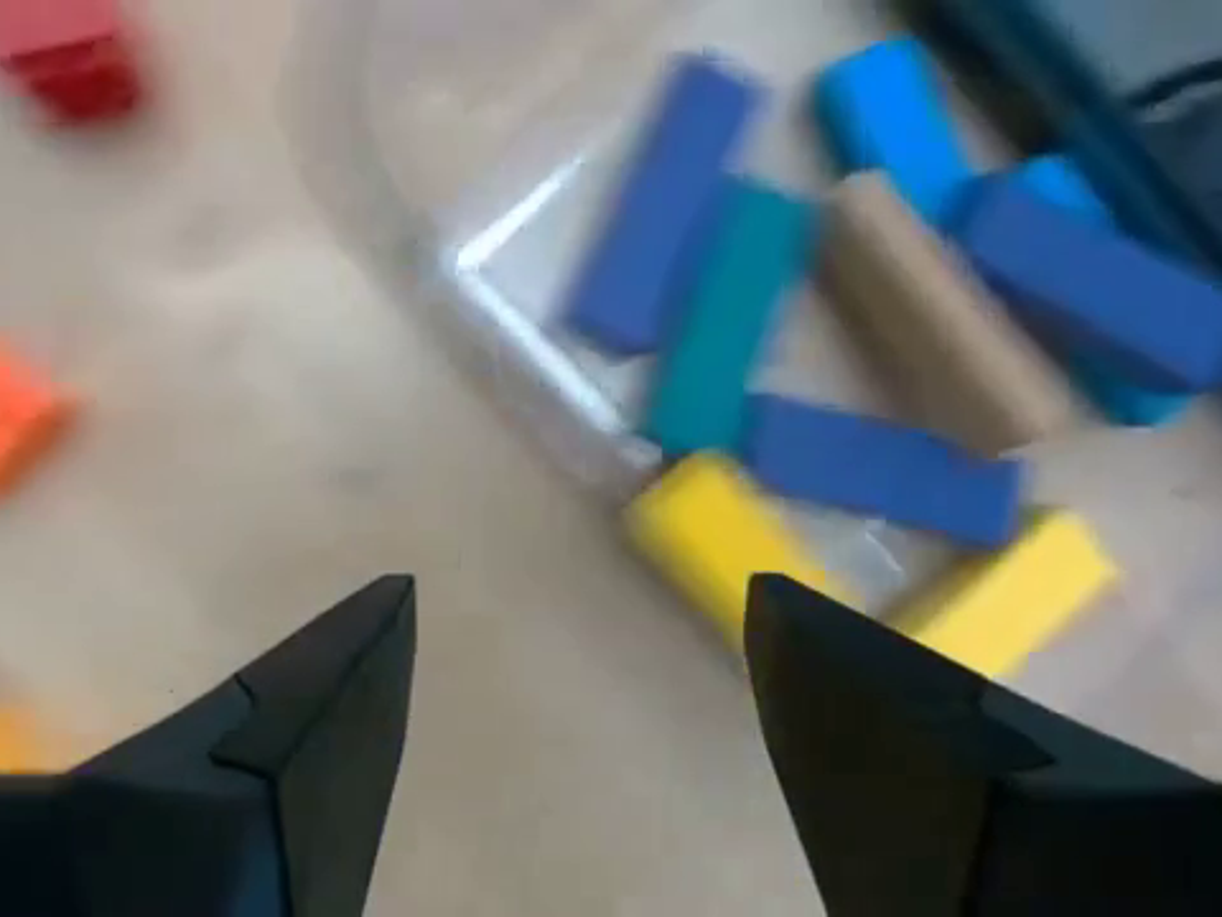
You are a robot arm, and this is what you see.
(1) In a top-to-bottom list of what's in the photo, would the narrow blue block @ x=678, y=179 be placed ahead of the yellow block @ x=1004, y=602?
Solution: Yes.
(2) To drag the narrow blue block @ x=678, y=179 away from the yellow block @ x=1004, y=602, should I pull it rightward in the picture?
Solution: No.
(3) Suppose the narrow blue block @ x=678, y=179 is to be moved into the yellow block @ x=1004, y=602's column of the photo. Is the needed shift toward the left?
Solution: No.
